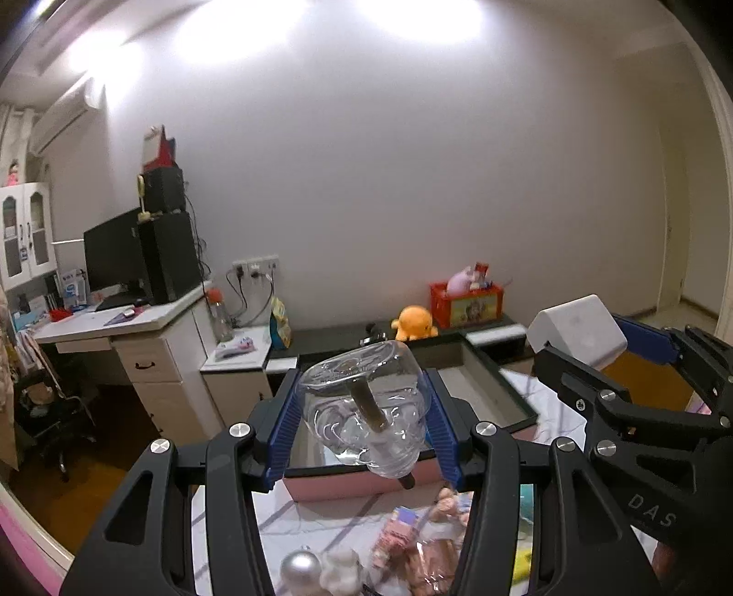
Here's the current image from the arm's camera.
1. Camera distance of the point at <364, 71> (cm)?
105.4 cm.
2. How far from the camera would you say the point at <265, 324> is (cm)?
139.9 cm.
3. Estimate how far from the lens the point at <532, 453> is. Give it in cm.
6.3 cm.
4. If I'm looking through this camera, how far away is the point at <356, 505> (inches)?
9.3 in.
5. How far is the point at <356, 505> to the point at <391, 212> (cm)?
124.9 cm.
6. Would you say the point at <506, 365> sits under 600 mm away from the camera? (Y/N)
N.
